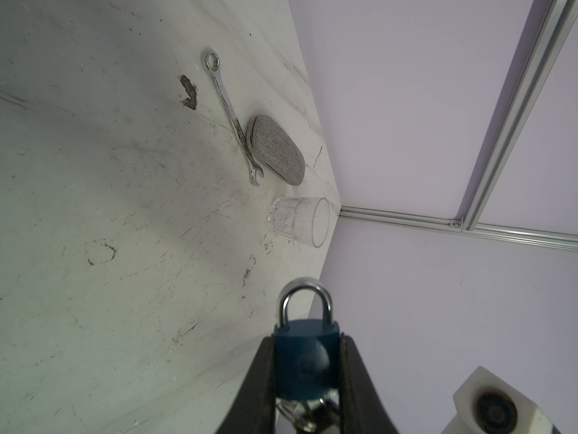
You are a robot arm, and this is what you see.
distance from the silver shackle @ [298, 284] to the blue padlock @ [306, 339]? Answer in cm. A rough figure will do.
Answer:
about 2cm
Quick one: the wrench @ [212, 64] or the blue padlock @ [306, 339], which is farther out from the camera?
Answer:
the wrench
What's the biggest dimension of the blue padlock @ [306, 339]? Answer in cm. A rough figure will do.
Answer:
about 4cm
